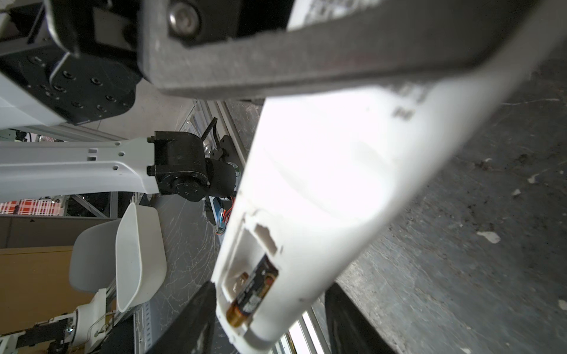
Query: distance from the surface at x=191, y=177 to the surface at x=211, y=200?
Result: 13.8 cm
Query: Is the separation between the surface at x=366, y=262 and the camera under 9.2 cm?
Result: No
Query: does the camera sit more than 90 cm from the surface at x=211, y=200
Result: No
Query: Give the depth of the surface at x=191, y=177 relative to the camera.
Result: 28.0 cm
Query: What's the range from the camera to the surface at x=136, y=176?
Result: 25.3 cm
